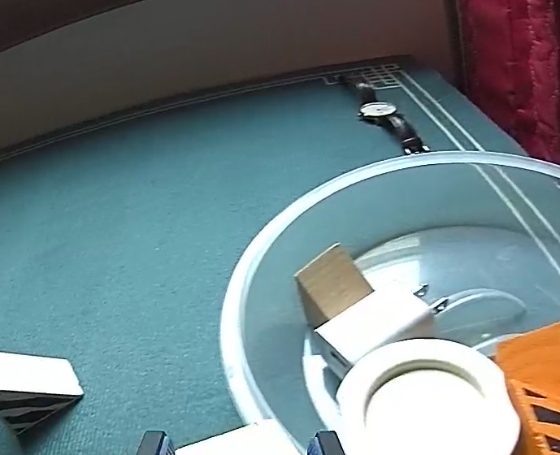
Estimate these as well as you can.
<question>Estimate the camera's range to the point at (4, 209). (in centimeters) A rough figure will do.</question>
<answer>It's 42 cm away.</answer>
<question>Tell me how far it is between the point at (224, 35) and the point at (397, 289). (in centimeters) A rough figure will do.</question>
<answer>Somewhere around 42 cm.</answer>
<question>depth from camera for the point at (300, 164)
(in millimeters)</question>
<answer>Approximately 376 mm.</answer>
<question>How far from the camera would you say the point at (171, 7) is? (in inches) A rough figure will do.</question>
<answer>Roughly 20 in from the viewpoint.</answer>
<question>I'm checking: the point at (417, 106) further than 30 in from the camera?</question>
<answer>No</answer>
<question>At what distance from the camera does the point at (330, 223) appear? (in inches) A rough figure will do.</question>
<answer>About 11 in.</answer>
